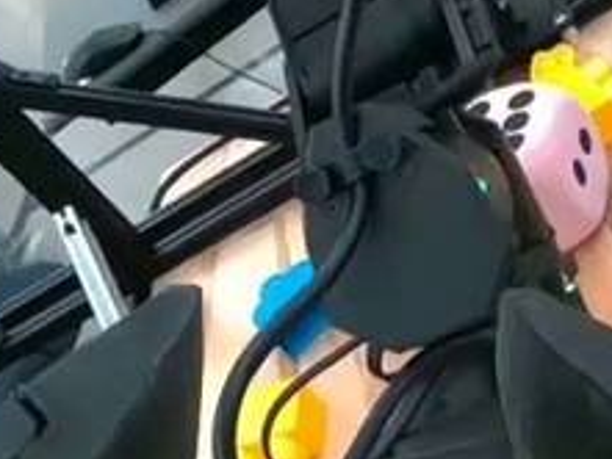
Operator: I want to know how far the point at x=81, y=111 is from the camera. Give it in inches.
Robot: 27.6 inches
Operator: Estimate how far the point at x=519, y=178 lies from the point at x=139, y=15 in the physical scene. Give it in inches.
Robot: 35.8 inches
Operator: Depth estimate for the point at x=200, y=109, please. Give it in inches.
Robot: 28.3 inches
